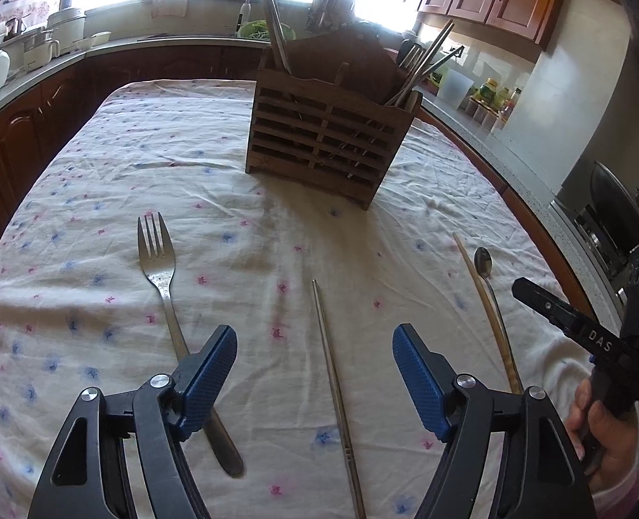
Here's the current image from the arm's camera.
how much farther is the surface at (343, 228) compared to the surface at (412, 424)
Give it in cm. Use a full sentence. Along the optical axis, the surface at (343, 228) is offset behind the surface at (412, 424) by 10.8 cm.
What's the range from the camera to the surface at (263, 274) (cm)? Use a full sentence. Measured from the camera, the surface at (263, 274) is 19.9 cm away.
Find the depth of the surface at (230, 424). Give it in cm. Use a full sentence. The distance between the lens and the surface at (230, 424) is 12.6 cm.
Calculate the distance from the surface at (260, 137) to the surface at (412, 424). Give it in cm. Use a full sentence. From the surface at (260, 137) to the surface at (412, 424) it is 28.5 cm.
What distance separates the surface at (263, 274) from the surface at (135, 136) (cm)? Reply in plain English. Straight-line distance, the surface at (263, 274) to the surface at (135, 136): 28.3 cm.
